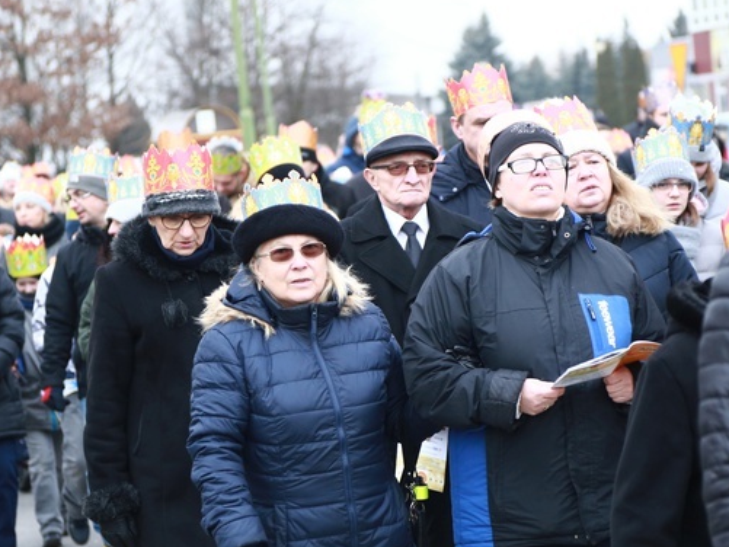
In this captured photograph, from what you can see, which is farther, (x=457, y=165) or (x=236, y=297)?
(x=457, y=165)

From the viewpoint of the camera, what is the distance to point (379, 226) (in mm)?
7050

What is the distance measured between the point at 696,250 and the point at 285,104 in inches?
1853

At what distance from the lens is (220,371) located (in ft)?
17.5

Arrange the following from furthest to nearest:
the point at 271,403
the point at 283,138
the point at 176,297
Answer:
the point at 283,138 > the point at 176,297 > the point at 271,403

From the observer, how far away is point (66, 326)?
9.73m

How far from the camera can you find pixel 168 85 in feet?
164

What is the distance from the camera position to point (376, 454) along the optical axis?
5411 millimetres

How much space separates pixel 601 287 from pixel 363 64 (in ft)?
174

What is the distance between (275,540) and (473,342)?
0.93 meters

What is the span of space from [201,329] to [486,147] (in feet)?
4.53

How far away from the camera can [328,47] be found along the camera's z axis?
52.9 metres

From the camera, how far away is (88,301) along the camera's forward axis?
8.96 metres

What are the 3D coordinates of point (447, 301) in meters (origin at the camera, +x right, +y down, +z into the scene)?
(0.27, 0.09, 5.56)

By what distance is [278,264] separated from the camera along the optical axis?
18.2ft

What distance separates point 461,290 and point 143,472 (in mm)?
1801

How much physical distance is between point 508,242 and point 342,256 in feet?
5.14

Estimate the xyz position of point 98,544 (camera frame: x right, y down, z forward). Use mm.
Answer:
(-1781, 1817, 11429)

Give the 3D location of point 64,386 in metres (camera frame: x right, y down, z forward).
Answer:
(-1.73, 0.65, 9.84)

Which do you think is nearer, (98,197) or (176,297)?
(176,297)

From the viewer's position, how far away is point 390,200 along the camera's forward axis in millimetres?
7115

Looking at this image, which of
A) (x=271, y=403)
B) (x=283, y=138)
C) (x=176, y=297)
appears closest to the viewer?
(x=271, y=403)

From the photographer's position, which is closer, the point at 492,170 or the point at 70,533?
the point at 492,170
